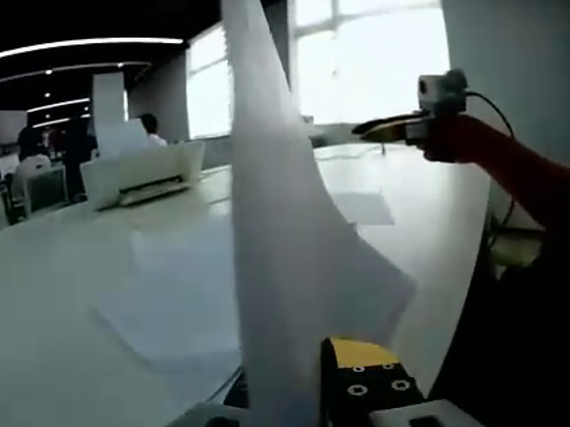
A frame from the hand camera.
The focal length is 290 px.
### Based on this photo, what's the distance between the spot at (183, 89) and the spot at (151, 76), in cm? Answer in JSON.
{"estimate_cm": 153.5}

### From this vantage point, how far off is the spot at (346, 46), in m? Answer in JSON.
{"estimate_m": 2.374}

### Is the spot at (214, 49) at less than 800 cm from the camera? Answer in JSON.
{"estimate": true}

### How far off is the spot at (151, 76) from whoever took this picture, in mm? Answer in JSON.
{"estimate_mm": 5075}

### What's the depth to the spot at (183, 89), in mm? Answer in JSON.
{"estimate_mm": 4368}

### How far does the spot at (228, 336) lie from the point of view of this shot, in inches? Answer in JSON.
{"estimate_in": 8.7}

